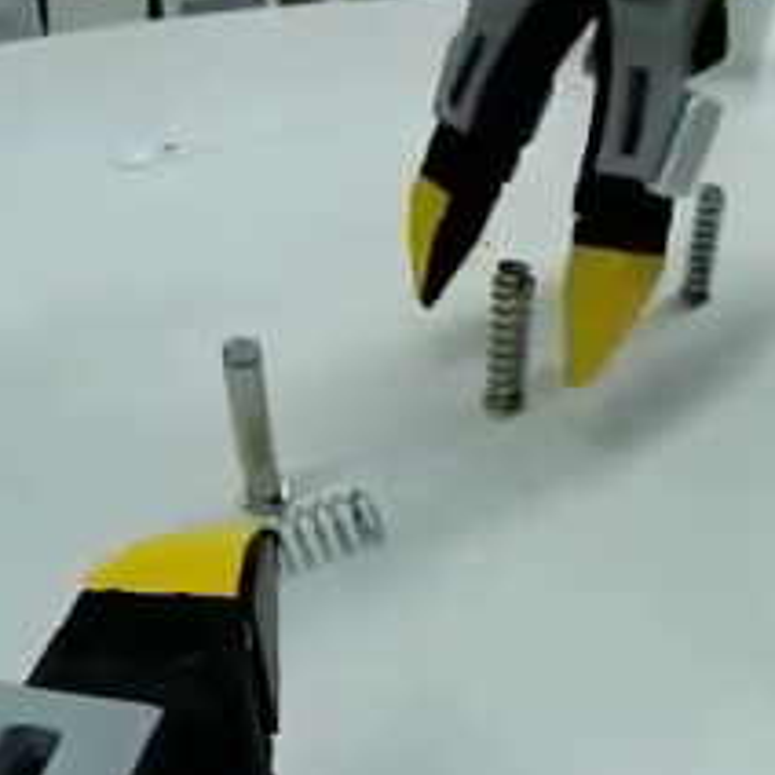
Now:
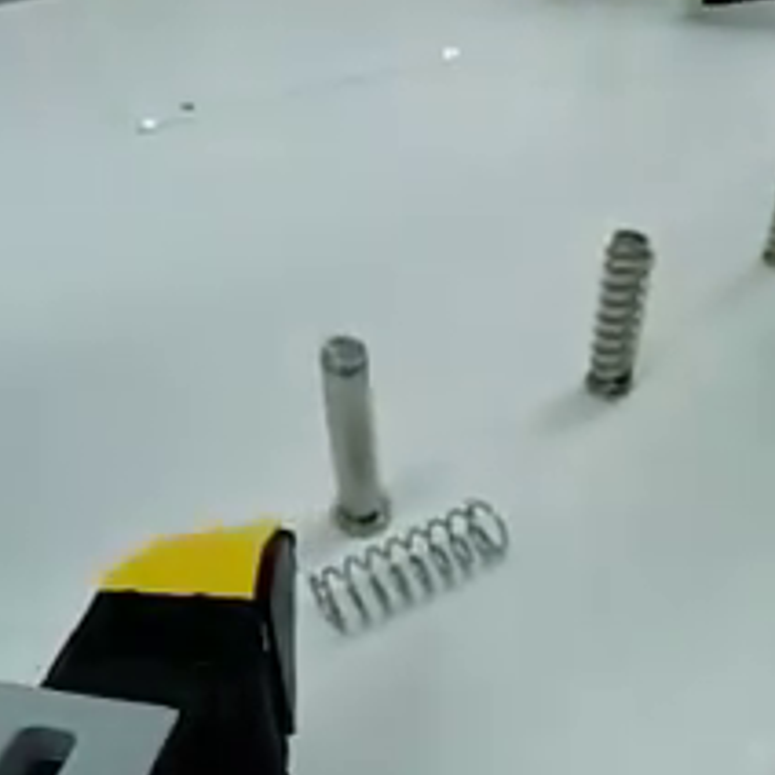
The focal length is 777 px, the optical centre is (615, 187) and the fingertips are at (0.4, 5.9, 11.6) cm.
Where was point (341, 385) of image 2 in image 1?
[239, 377]
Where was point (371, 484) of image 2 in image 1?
[269, 469]
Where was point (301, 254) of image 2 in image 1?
[256, 278]
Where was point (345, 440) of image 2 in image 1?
[246, 428]
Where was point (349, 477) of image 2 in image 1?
[251, 463]
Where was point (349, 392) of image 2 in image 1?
[246, 384]
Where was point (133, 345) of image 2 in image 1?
[98, 351]
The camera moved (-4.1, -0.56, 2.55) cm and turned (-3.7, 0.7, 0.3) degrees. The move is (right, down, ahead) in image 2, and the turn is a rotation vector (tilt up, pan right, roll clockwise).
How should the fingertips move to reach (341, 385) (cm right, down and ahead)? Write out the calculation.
Match in image 1: (239, 377)
Lens distortion: too large to triangulate
Depth by eye ≈ 16.6 cm
Right of the camera ≈ -6.3 cm
Down from the camera ≈ 4.5 cm
Offset = (right, down, depth) - fingertips = (-6.3, 4.5, 16.6) - (0.4, 5.9, 11.6) = (-6.7, -1.4, 5.0) cm
If I closed now, would that point be between the fingertips? no
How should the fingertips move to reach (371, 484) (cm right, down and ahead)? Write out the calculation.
Match in image 1: (269, 469)
Lens distortion: too large to triangulate
Depth by eye ≈ 18.4 cm
Right of the camera ≈ -6.3 cm
Down from the camera ≈ 7.7 cm
Offset = (right, down, depth) - fingertips = (-6.3, 7.7, 18.4) - (0.4, 5.9, 11.6) = (-6.7, 1.8, 6.8) cm
If I closed now, would that point be between the fingertips? no
